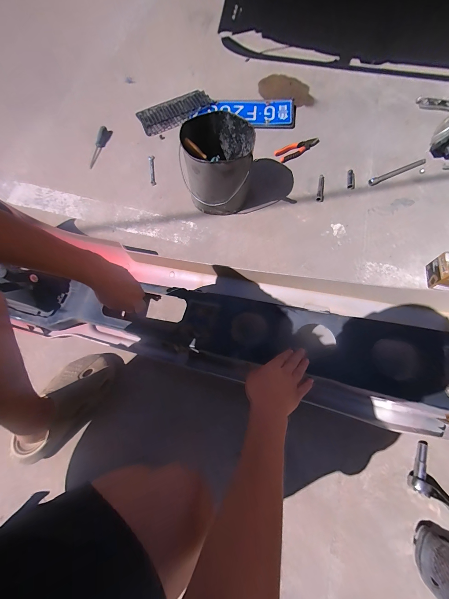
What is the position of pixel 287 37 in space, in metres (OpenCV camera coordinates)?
(0.289, -1.210, 1.140)

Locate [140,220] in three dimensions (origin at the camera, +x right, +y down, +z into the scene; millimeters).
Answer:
(-307, -291, 904)

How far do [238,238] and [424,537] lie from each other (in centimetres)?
86.7

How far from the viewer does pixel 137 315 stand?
753 millimetres

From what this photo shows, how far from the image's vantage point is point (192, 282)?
71.8 centimetres

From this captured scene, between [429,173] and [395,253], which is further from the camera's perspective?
[429,173]

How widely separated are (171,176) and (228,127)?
28.9 cm

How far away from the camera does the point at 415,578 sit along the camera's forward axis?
0.520 m

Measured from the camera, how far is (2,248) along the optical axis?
305mm

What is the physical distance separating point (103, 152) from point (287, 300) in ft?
3.302

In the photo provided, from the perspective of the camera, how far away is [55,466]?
646 mm

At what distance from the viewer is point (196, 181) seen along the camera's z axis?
30.60 inches

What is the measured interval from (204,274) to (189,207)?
0.347 meters

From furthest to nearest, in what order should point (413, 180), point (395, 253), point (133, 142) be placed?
point (133, 142) > point (413, 180) > point (395, 253)

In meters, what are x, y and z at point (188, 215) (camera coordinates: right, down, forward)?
(-0.134, -0.310, 0.914)

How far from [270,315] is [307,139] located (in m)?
0.832

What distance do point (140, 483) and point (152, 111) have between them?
4.262ft

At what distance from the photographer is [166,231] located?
2.872 feet

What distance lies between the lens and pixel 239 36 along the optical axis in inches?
48.89

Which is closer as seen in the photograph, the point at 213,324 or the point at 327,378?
the point at 327,378

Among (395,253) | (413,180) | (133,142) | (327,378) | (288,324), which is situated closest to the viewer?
(327,378)

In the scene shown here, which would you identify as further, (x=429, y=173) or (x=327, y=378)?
(x=429, y=173)

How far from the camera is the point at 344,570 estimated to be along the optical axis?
0.525 m
